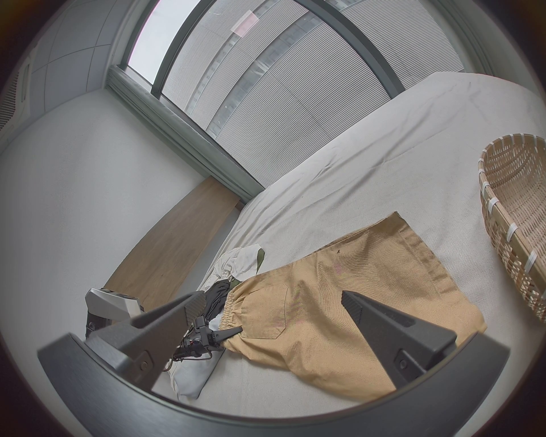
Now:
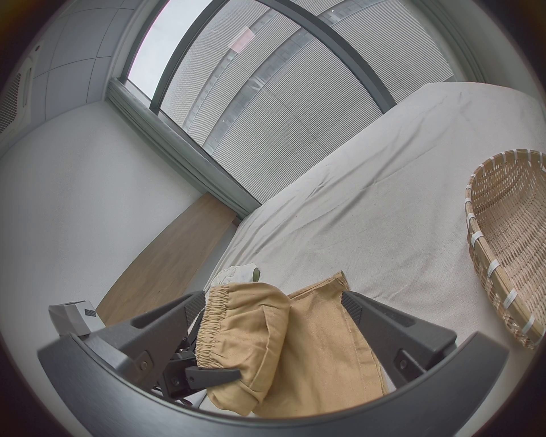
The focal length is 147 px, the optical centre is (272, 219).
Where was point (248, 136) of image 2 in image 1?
[252, 118]
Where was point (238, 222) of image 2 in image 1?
[241, 206]
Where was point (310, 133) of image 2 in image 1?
[316, 115]
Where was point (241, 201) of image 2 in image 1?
[245, 185]
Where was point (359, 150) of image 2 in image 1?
[366, 133]
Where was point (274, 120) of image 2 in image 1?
[279, 102]
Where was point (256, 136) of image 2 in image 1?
[261, 118]
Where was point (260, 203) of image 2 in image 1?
[264, 187]
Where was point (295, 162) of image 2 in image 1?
[300, 146]
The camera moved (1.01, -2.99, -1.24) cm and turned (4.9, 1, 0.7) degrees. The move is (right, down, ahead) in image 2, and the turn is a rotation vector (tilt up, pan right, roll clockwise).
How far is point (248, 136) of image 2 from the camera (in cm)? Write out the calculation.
In image 1: (252, 118)
Lens distortion: too large to triangulate
Estimated depth ~ 115.5 cm
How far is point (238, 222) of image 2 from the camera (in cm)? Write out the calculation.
In image 1: (241, 206)
Lens distortion: small
With the camera's turn undone = (241, 206) rotated by (-4.9, -1, -0.7) degrees = (238, 219)
Disparity in y = 219 - 222 = -3 px, too small to triangulate
Estimated depth ~ 152.5 cm
